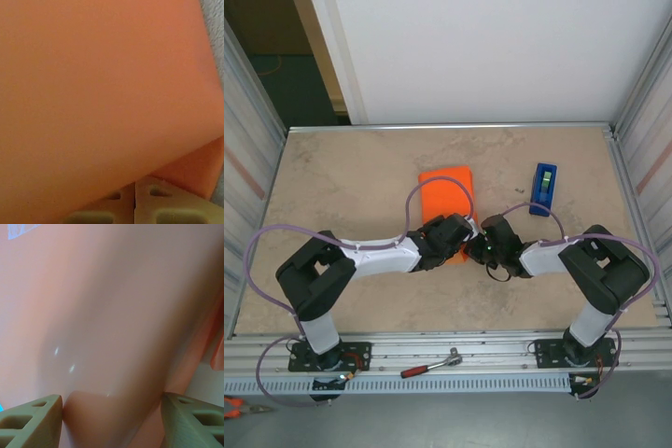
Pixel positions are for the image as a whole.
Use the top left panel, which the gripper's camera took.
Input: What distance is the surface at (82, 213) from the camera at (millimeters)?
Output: 76 mm
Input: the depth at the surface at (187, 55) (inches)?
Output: 2.6 in
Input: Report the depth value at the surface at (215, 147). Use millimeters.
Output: 74 mm
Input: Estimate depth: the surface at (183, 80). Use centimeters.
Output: 6.4 cm
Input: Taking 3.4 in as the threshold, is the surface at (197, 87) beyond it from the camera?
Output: nope
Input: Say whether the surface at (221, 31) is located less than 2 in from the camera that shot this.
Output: nope
